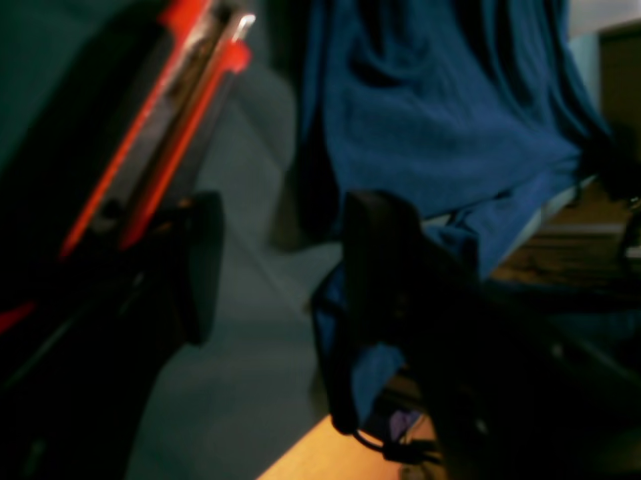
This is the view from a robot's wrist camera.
Estimate the camera's range to point column 549, row 121.
A. 50 cm B. 33 cm
Answer:
A
How far into the scene is point column 102, row 191, counting from the camera?
A. 4 cm B. 10 cm C. 2 cm
Answer:
B
Tell me the distance from the viewpoint to point column 533, row 187.
A. 45 cm B. 24 cm
Answer:
A
Less than 9 cm from the camera: is that where point column 203, row 353 is?
A. Yes B. No
Answer:
B
Say which is more distant from the camera: point column 256, row 258 or point column 452, row 56.
A. point column 452, row 56 B. point column 256, row 258
Answer:
A
is the camera less than 68 cm away from point column 441, row 148
A. Yes B. No
Answer:
A
